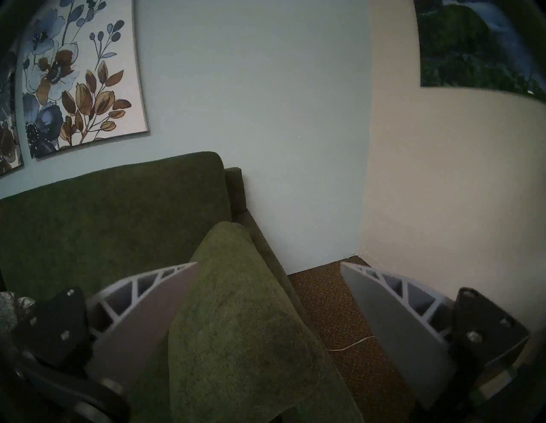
Q1. So how far is pixel [101, 46] from the plain green cushion at [236, 325]?
A) 113.4 centimetres B) 57.1 centimetres C) 28.7 centimetres
A1. A)

Q2. So how far is pixel [308, 383] from pixel [430, 103]?
A) 111.4 centimetres B) 52.5 centimetres
A2. A)

Q3. So how far is pixel [286, 88] from pixel [251, 154]?
A) 22.6 centimetres B) 37.0 centimetres C) 60.6 centimetres D) 99.2 centimetres
A3. B)

